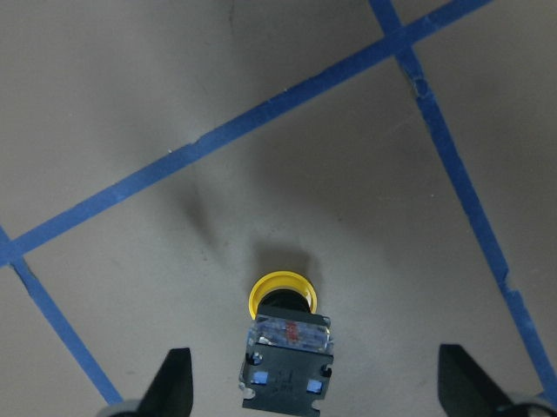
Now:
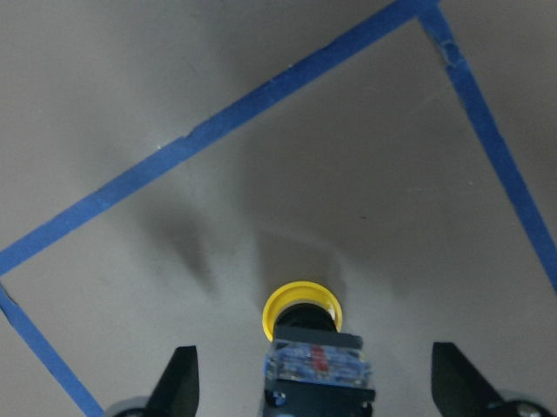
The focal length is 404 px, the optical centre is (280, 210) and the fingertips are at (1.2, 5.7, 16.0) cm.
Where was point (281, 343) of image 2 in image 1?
[262, 317]
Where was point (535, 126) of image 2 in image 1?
[489, 150]
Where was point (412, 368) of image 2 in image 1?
[376, 351]
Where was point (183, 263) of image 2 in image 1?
[184, 250]
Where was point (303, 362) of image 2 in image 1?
[278, 332]
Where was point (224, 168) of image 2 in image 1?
[223, 172]
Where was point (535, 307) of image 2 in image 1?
[483, 304]
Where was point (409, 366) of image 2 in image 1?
[373, 349]
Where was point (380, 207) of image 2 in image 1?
[355, 211]
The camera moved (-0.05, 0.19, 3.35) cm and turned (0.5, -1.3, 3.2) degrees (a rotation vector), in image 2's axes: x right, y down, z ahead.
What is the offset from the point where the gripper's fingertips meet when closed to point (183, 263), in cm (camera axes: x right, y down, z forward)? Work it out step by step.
In image 1: (184, 250)
Lens distortion: small
With the camera's turn undone = (184, 250) rotated by (-0.5, 1.3, -3.2) degrees = (196, 258)
Shift in x = 196 - 183 = 13 px
Pixels from centre = 196 - 280 = -84 px
Depth = (focal length · move right - pixels from centre · move ahead) / shift = (404 · (-0.05) - (-84) · 3.35) / 13 = (-20.2 - (-281.4)) / 13 = 261.2 / 13 = 20.1 cm
Right of the camera = (x - centre x) · depth / focal length = (183 - 280) · 20.1 / 404 = -4.8 cm
Down from the camera = (y - centre y) · depth / focal length = (263 - 210) · 20.1 / 404 = 2.6 cm
From the fingertips = (right, down, depth) - fingertips = (-4.8, 2.6, 20.1) - (1.2, 5.7, 16.0) = (-6.0, -3.1, 4.1) cm
Between the fingers? no
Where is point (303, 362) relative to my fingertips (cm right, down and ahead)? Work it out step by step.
In image 1: (278, 332)
Lens distortion: small
With the camera's turn undone = (278, 332) rotated by (-0.5, 1.3, -3.2) degrees = (294, 336)
Shift in y = 336 - 362 = -26 px
Pixels from centre = 336 - 210 = 126 px
Depth = (focal length · move down - pixels from centre · move ahead) / shift = (404 · 0.19 - 126 · 3.35) / (-26) = (76.76 - 422.1) / (-26) = -345.34 / (-26) = 13.3 cm
Right of the camera = (x - centre x) · depth / focal length = (303 - 280) · 13.3 / 404 = 0.8 cm
Down from the camera = (y - centre y) · depth / focal length = (362 - 210) · 13.3 / 404 = 5.0 cm
From the fingertips = (right, down, depth) - fingertips = (0.8, 5.0, 13.3) - (1.2, 5.7, 16.0) = (-0.4, -0.7, -2.7) cm
Between the fingers? maybe
